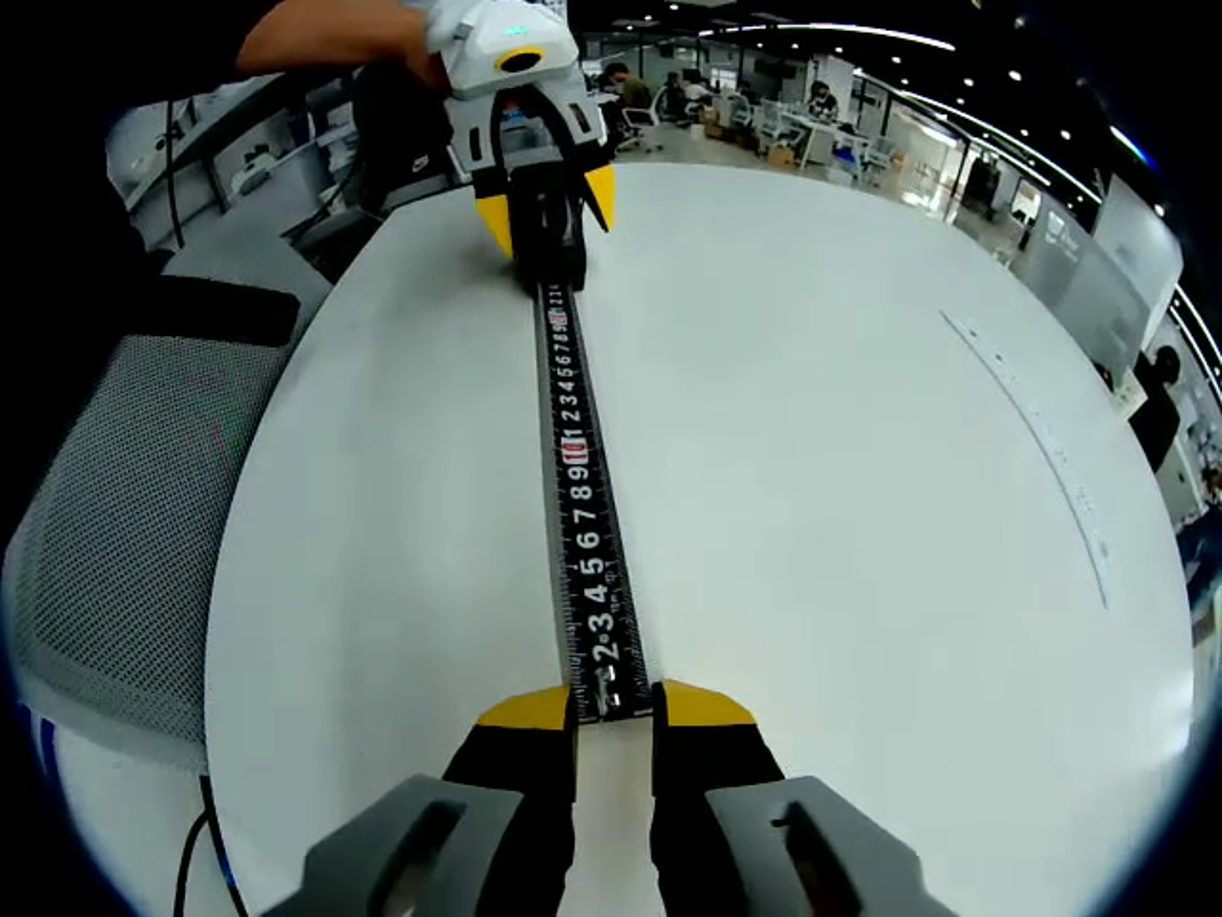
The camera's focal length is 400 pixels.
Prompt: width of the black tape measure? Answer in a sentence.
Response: The black tape measure has a width of 24mm.

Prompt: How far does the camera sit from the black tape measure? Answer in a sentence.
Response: The estimated depth of the black tape measure from the camera is 114mm.

